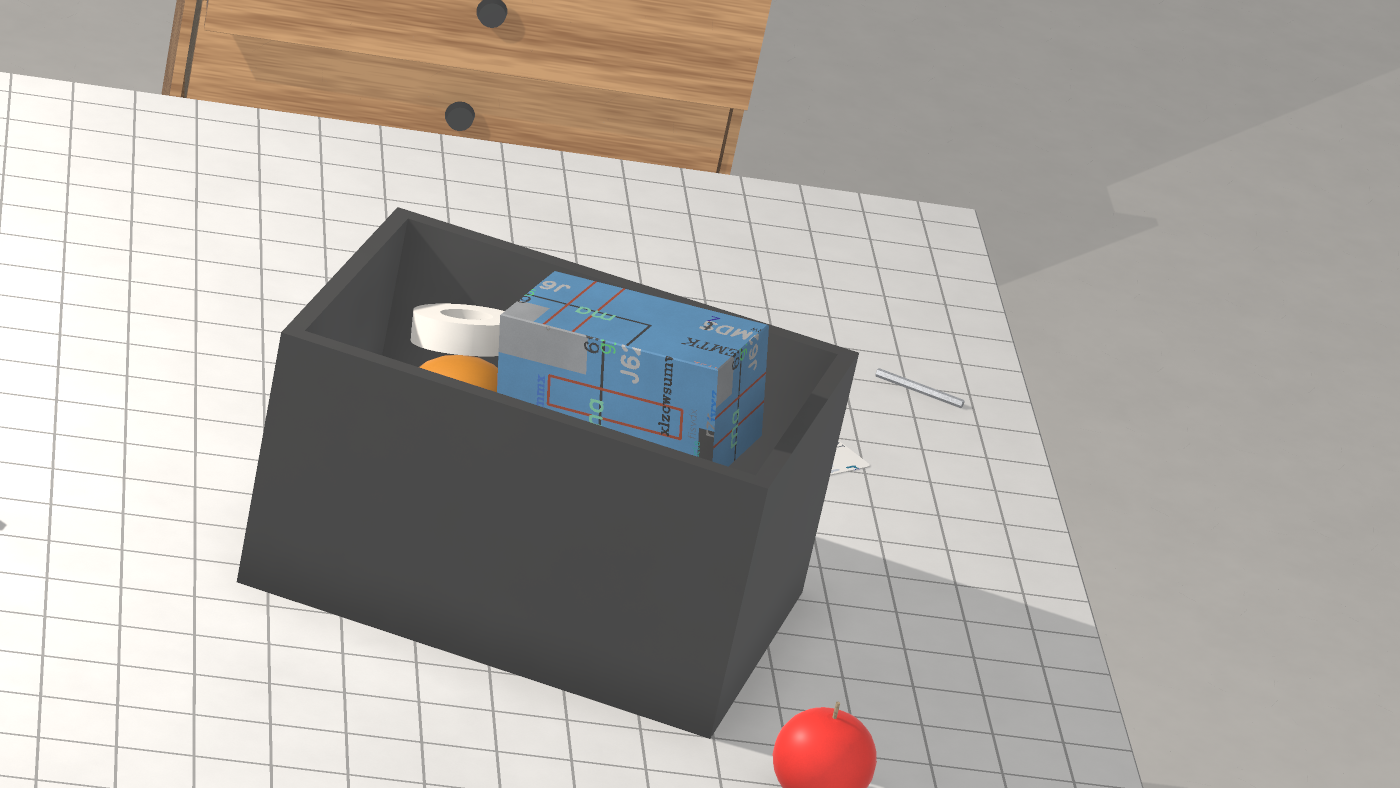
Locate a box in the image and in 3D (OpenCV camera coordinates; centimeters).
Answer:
(637, 365), at (-3.6, -1.7, 299.8)

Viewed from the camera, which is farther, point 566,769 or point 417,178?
point 417,178

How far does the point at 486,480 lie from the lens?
3.000 metres

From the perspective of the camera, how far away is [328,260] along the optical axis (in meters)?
3.472

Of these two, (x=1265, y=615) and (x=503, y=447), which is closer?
(x=503, y=447)

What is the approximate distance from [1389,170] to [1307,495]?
81.8 cm

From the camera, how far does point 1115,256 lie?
532.1 centimetres

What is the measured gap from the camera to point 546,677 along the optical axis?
3041 millimetres

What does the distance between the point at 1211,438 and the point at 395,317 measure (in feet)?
6.337

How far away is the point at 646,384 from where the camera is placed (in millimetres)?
3001

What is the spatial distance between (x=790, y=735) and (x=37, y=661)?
0.432 meters

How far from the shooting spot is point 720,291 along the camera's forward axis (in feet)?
11.637

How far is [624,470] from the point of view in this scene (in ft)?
9.745

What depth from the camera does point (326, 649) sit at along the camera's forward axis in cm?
303.0

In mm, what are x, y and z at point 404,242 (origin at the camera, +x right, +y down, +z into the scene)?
(-181, -93, 3171)

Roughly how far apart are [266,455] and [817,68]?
8.583 ft

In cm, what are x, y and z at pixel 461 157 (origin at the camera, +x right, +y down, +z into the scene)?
(-16.8, -16.7, 365.4)
